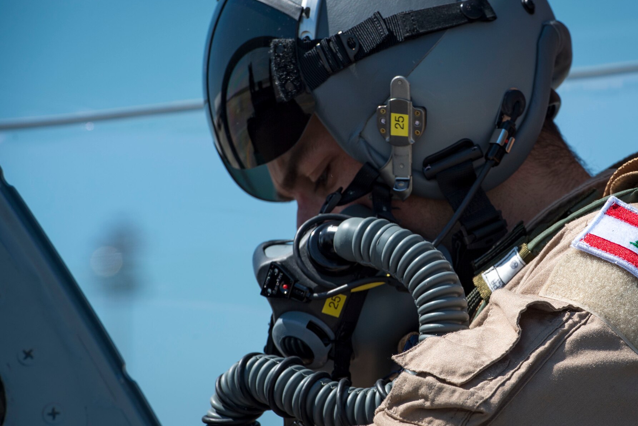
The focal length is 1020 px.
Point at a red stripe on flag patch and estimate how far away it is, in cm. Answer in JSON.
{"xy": [636, 262], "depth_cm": 61.3}
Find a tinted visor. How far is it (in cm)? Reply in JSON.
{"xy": [250, 92], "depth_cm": 79.9}
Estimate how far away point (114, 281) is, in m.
1.053
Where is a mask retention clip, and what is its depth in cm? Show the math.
Location: (401, 134)
Edge pixels: (398, 75), (401, 198)
Size in the image = √((401 - 398)² + (198 - 75)²) = 123 px
True size ≈ 9.2 cm
Depth = focal length × true size / size in the image = 1020 × 9.2 / 123 = 76.3 cm
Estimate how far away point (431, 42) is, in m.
0.762
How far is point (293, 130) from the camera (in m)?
0.803
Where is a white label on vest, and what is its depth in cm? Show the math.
Location: (503, 270)
Edge pixels: (486, 285), (519, 255)
Size in the image = √((519 - 486)² + (285 - 255)²) = 45 px
True size ≈ 3.1 cm
Depth = focal length × true size / size in the image = 1020 × 3.1 / 45 = 70.3 cm
